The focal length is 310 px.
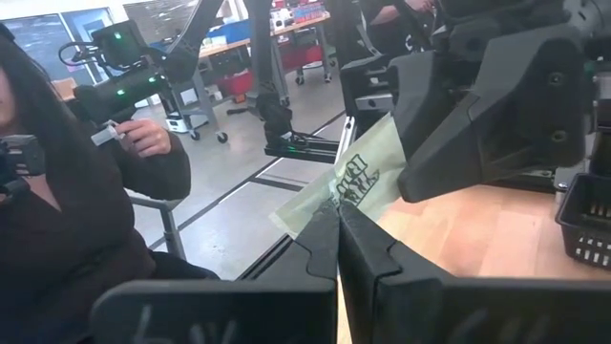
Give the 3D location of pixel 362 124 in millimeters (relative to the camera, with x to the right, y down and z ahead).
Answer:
(108, -82, 567)

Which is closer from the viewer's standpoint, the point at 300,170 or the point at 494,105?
the point at 494,105

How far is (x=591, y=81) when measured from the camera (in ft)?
0.402

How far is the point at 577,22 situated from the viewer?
155 mm

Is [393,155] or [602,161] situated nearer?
[393,155]

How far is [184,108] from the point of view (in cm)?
422.3

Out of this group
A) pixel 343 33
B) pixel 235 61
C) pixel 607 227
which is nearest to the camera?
pixel 607 227

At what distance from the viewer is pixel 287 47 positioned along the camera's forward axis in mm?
5012

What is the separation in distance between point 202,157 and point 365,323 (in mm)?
3792

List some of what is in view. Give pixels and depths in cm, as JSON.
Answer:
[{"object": "sachet", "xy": [372, 164], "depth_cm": 11.4}, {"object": "table", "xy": [477, 248], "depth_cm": 37.9}]

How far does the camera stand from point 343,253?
8.8cm

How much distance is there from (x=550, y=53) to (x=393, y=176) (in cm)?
7.7

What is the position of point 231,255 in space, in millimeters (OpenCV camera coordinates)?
(-437, 523, 1879)

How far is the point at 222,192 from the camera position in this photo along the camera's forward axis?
8.867 ft

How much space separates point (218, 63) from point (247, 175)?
210.0 cm

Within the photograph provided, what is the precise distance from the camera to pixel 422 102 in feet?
0.489

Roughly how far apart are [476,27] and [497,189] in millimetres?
396

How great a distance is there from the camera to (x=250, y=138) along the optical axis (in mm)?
3881
